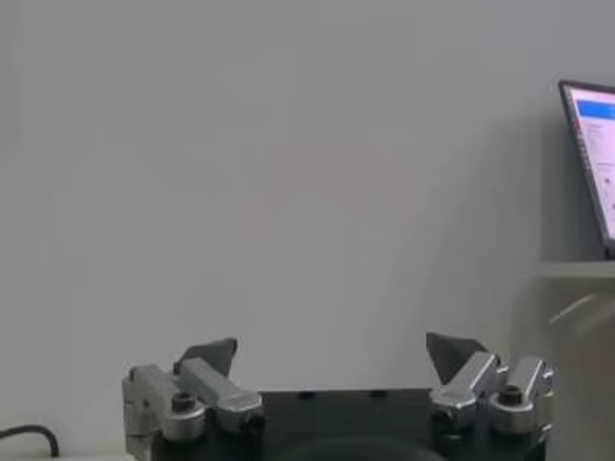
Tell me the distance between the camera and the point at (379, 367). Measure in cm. 63.7 cm
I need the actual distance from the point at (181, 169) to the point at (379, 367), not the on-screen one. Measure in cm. 34.5 cm
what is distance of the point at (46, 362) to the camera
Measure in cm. 56.0 cm
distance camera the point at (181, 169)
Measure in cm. 60.2 cm
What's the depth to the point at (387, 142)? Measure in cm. 65.8 cm
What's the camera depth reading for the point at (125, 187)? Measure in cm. 58.8 cm
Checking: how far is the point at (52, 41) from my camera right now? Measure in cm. 58.0 cm
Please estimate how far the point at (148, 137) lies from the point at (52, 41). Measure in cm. 14.9 cm
